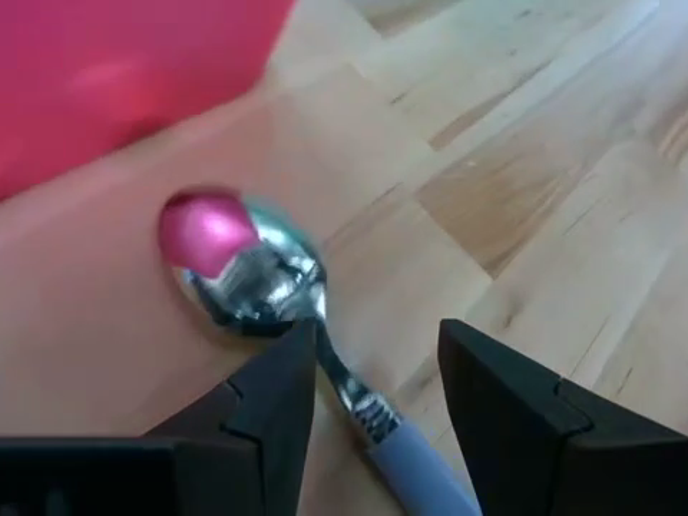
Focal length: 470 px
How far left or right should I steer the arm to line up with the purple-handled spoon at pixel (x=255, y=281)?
left by 3.1 cm
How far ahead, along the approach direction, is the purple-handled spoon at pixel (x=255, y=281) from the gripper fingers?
around 1.1 cm
